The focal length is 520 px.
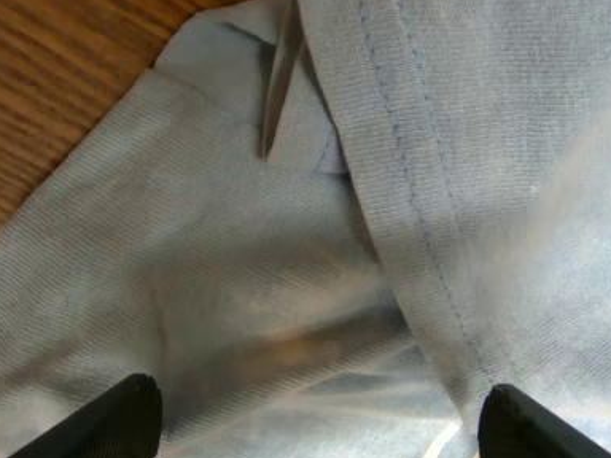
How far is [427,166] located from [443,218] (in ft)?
0.037

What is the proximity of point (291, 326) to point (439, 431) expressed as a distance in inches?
2.27

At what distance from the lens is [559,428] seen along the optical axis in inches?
2.84

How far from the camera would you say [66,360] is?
0.390 feet

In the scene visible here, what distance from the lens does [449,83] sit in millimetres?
84

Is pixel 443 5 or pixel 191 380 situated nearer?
pixel 443 5

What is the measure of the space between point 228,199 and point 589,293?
0.088m

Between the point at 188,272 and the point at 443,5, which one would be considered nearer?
the point at 443,5

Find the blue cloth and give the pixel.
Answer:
(452,172)

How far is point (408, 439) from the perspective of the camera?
0.142 meters

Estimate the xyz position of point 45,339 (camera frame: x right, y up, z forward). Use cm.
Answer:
(-5.8, -2.5, 11.8)

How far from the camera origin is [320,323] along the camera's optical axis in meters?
0.114

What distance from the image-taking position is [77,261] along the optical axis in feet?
0.370

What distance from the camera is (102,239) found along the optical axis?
11.1cm

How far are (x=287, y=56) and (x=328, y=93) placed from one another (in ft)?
0.040

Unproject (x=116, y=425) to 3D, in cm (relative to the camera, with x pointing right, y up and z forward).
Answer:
(-2.8, -2.9, 7.8)

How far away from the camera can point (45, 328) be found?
0.384ft

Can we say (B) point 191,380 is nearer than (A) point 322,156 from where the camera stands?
No
